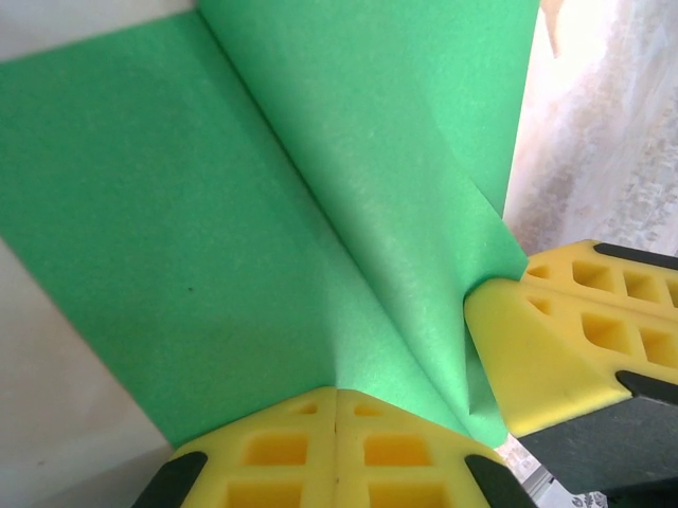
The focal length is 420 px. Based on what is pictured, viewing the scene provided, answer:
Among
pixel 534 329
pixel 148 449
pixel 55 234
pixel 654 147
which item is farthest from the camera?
pixel 654 147

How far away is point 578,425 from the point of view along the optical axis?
87 millimetres

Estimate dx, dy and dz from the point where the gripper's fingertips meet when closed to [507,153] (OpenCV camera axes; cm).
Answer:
(3.9, -5.8, 0.1)

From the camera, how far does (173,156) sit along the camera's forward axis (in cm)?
4.7

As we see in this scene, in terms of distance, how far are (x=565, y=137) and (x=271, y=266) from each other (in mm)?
107

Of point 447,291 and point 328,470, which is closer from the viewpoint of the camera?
point 328,470

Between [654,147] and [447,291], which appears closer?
[447,291]

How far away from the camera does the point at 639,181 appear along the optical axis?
0.217m

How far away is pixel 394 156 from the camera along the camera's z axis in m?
0.065

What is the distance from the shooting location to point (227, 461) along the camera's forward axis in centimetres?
6.2

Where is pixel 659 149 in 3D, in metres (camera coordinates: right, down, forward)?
(0.175, -0.058, 0.220)

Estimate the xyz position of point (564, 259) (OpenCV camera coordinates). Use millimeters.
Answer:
(59, 1, 106)

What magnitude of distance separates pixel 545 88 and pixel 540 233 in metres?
0.057

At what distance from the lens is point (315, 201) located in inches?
2.56

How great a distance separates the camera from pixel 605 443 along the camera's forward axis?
0.089m

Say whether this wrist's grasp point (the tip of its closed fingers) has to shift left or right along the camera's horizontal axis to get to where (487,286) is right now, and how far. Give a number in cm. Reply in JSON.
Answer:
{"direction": "right", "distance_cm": 3.5}

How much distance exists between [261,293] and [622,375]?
0.069 meters

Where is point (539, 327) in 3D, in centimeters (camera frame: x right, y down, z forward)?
(4.3, 1.5, 8.6)

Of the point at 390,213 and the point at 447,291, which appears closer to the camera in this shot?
the point at 390,213

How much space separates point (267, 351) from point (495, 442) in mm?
100

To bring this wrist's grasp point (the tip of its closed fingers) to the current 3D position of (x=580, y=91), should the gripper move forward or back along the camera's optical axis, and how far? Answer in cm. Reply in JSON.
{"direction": "forward", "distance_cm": 2.4}

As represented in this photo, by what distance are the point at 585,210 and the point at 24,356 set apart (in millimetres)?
189

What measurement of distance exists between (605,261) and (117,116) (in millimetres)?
111

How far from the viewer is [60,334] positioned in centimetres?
4.8

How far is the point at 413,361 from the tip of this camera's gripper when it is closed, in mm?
22

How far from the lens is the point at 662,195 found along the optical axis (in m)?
0.283

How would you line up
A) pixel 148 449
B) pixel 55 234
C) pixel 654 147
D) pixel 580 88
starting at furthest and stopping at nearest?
pixel 654 147, pixel 580 88, pixel 148 449, pixel 55 234
